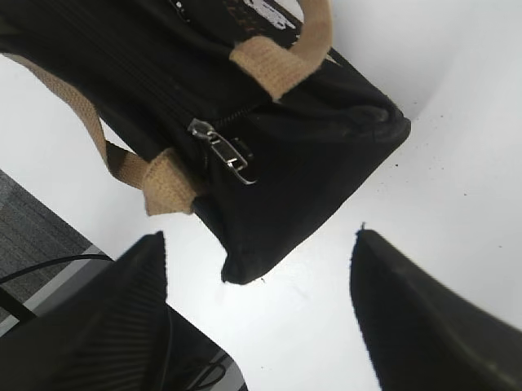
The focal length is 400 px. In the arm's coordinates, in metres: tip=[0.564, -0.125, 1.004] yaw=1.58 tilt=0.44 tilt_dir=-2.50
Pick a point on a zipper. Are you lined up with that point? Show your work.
Zipper: at (221, 150)
Where the gripper would land: (325, 191)
Gap right in the image ≈ -0.031 m
Gap up in the image ≈ 0.035 m
Image right, in the arm's axes = (cos(yaw), sin(yaw)) = (cos(1.58), sin(1.58)) = (-0.009, 1.000)
Image up, in the arm's axes = (-sin(yaw), cos(yaw)) = (-1.000, -0.009)
Move = gap right × image right + gap up × image up = -0.031 × (-0.009, 1.000) + 0.035 × (-1.000, -0.009) = (-0.035, -0.031) m
Goal = tip + move = (0.564, -0.125) + (-0.035, -0.031) = (0.529, -0.156) m
Distance to move = √((-0.035)² + (-0.031)²) = 0.047 m
Lined up (within 0.02 m)? 0.047 ≥ 0.02, so no
